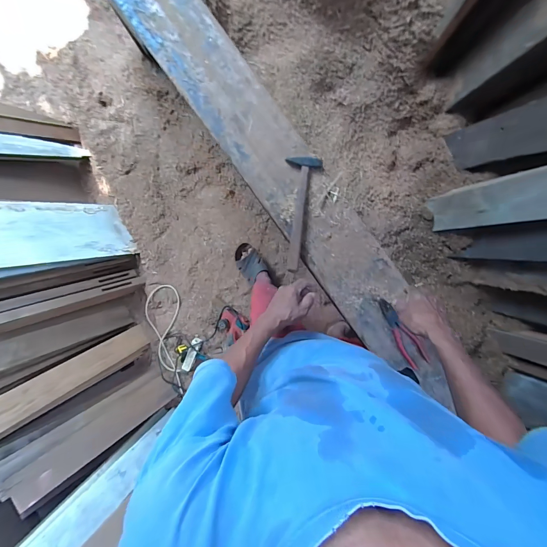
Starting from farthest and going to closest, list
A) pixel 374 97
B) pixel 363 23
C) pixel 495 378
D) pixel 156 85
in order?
pixel 156 85, pixel 495 378, pixel 374 97, pixel 363 23

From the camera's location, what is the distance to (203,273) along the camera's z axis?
1.436 m

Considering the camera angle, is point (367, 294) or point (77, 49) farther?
point (77, 49)

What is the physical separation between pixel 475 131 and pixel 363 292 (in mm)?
625

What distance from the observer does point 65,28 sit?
1.490 m

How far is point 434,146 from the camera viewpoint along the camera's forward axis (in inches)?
40.20

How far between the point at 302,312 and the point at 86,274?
3.431ft

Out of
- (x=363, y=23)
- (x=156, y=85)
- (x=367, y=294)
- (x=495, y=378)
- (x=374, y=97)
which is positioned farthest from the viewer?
(x=156, y=85)

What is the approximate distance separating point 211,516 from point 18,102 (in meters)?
2.049

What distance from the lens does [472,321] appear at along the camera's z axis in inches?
46.01

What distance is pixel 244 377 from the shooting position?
54.6cm

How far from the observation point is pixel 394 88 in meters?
0.990

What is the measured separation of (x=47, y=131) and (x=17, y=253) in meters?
0.654

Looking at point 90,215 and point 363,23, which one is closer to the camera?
point 363,23

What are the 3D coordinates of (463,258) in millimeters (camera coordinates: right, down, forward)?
(684, -53, 1085)

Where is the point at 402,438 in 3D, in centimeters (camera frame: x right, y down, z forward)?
(12.4, 15.8, 28.9)

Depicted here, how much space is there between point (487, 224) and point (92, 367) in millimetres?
1549

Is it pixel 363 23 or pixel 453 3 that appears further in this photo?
pixel 363 23

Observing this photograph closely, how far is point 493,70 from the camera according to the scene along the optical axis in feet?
2.614

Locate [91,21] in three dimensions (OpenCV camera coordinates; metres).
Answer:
(-0.893, -1.238, 1.478)

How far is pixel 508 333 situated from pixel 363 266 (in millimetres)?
792

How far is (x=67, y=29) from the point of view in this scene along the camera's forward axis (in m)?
1.491

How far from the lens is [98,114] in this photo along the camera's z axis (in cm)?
146.7
